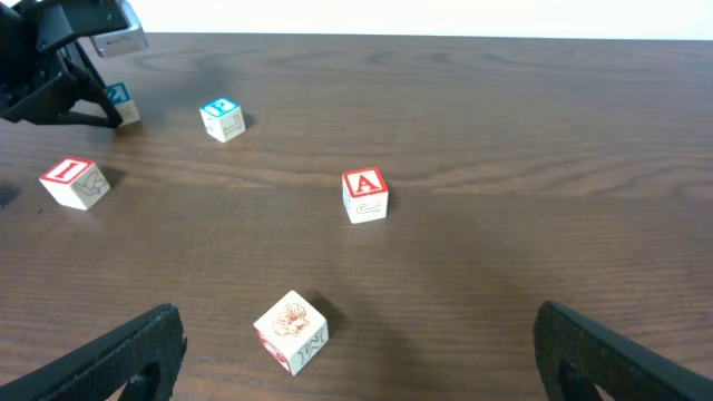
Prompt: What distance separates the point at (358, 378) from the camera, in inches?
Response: Approximately 8.4 inches.

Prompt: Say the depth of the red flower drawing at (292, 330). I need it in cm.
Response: I'd say 20.2 centimetres.

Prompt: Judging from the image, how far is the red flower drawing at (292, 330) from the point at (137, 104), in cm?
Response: Around 36.1 centimetres, point to point.

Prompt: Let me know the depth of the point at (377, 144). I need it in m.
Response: Approximately 0.367 metres.

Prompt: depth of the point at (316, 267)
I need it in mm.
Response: Its depth is about 265 millimetres.

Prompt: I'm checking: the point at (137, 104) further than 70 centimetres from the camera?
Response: no

